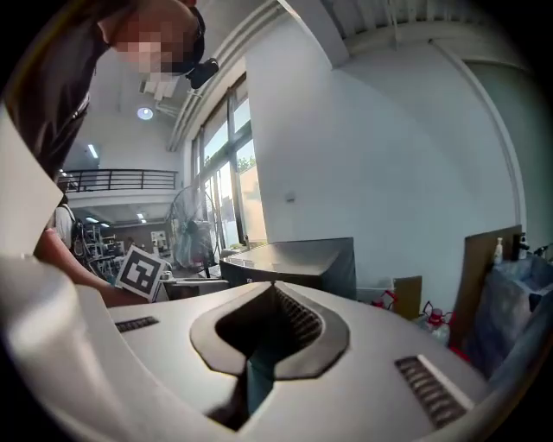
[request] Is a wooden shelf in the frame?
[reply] No.
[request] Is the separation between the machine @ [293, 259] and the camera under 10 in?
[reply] No.
